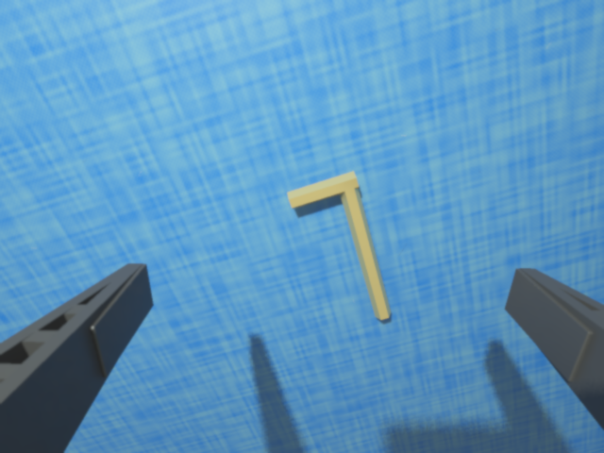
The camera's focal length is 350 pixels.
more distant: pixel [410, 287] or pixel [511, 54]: pixel [410, 287]
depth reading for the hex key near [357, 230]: 172 mm
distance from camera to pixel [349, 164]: 167 mm
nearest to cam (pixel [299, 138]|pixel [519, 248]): pixel [299, 138]
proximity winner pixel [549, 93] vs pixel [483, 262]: pixel [549, 93]
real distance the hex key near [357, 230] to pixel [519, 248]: 92 mm
